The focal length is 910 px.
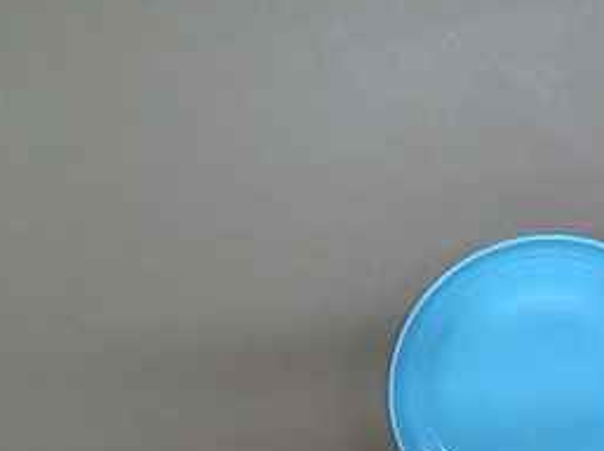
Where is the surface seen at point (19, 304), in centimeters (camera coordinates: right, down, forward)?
(-17.4, 5.2, 61.5)

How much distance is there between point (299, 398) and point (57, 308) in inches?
6.35

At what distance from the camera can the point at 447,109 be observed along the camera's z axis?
55.9cm

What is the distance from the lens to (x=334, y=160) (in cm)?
57.4

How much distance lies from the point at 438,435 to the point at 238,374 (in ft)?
0.437

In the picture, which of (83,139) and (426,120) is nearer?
(426,120)

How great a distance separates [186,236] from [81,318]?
0.087 m

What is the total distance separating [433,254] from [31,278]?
9.92 inches

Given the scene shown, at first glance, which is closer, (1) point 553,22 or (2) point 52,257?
(1) point 553,22

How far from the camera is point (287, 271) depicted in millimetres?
583

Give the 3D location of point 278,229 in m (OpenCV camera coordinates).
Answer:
(-0.013, 0.003, 0.582)

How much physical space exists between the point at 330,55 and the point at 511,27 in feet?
0.362

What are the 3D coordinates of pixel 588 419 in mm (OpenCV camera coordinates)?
(180, 122, 548)

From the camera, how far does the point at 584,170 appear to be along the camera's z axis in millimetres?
546

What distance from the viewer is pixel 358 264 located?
57.5 cm

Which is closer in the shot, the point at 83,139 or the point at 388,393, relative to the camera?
the point at 388,393

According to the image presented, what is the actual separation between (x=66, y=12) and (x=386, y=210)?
0.731 ft

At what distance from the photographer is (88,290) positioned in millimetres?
607

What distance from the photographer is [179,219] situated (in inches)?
23.35

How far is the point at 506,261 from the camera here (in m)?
0.545

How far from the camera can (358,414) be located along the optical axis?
58.1cm
